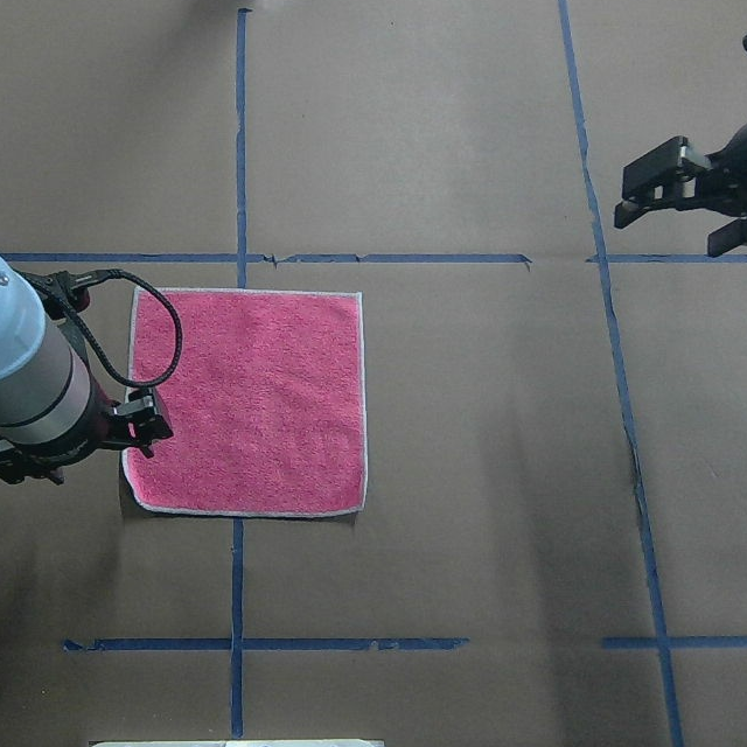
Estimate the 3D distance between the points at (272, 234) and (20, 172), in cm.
29.9
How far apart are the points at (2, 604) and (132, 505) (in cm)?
14.8
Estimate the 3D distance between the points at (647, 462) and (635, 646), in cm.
17.8
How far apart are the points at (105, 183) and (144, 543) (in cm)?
40.9
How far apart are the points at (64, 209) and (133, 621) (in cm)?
45.4
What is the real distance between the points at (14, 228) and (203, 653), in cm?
49.3
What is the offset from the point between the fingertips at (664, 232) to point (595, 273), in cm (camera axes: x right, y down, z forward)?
1.7, 1.7, 18.6
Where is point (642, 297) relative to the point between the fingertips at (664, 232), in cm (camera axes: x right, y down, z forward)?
6.4, 4.3, 17.8
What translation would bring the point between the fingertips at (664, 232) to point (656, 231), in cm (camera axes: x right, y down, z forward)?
9.4, -3.2, 20.7
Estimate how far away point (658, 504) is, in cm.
80.0
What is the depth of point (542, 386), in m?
0.850
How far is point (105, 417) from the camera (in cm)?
60.1
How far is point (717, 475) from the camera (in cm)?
81.7
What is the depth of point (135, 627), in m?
0.760
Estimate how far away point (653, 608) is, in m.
0.770
